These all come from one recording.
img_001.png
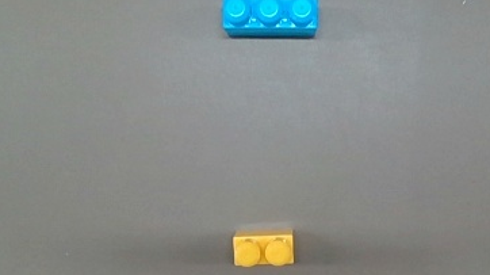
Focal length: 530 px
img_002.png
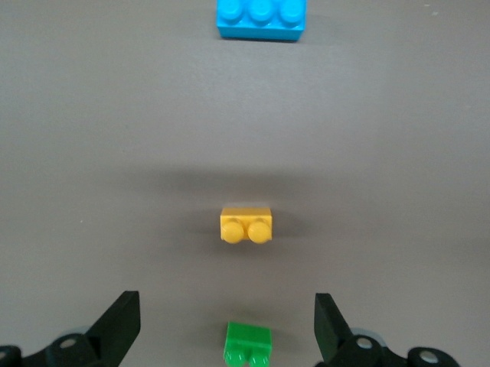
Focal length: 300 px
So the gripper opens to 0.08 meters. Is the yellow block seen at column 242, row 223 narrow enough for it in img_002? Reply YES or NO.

YES

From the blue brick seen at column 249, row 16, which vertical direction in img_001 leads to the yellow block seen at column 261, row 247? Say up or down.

down

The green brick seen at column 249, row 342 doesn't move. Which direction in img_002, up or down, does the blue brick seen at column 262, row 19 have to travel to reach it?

down

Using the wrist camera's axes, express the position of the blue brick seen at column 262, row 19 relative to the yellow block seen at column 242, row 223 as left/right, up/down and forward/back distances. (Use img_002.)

0.022 meters right, 0.215 meters up and 0.056 meters back

